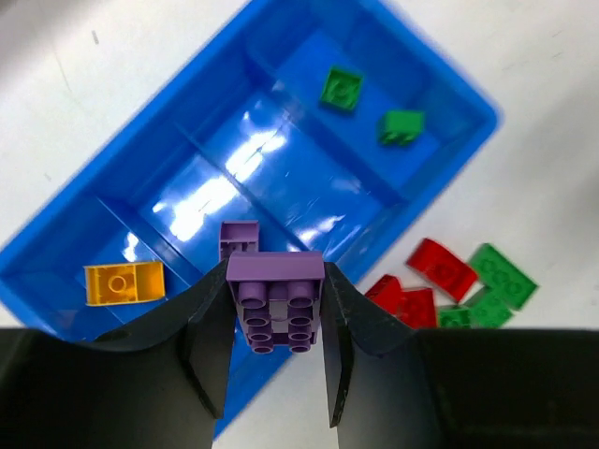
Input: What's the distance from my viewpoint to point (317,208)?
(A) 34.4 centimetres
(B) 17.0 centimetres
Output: A
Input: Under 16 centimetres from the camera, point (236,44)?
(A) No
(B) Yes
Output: A
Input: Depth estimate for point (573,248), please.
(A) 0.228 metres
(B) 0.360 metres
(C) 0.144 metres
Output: B
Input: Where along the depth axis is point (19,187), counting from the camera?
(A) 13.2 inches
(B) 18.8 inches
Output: A
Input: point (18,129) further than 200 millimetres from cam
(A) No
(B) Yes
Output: B
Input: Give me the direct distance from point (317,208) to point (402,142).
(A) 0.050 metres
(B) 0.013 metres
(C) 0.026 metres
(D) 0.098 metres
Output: D
